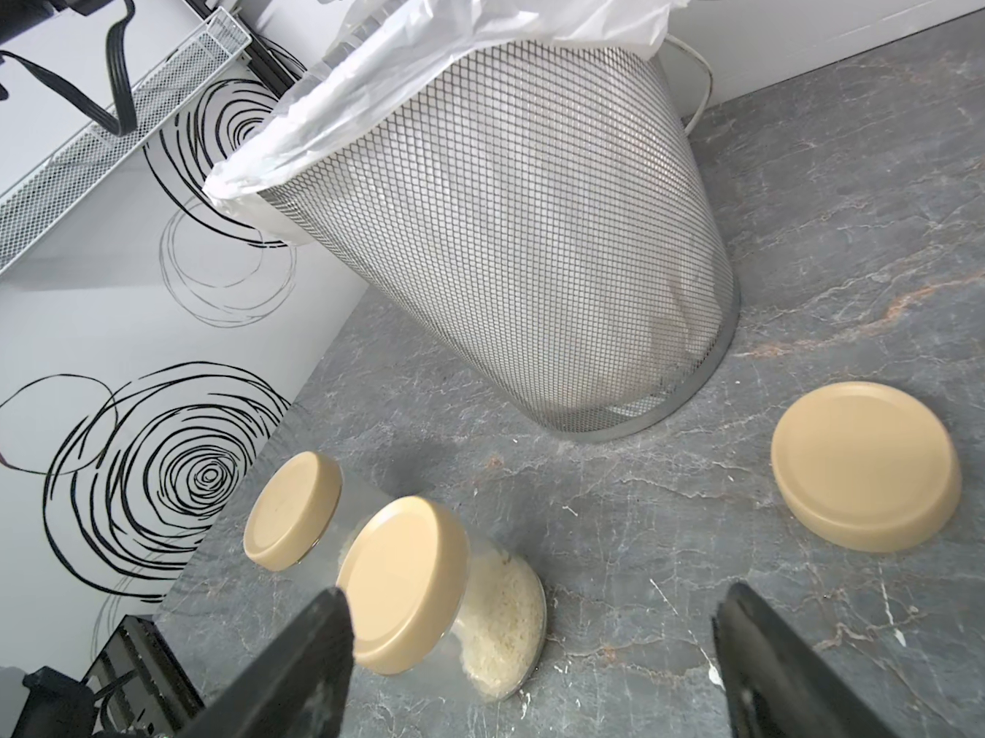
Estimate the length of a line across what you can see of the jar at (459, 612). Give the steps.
Actual size ≈ 12.9 cm
Edges: (345, 560), (540, 649)
Apparent size = sqrt((540 - 345)^2 + (649 - 560)^2) = 214 px
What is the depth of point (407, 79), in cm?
18.5
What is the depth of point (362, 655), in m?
0.246
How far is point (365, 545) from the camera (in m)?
0.294
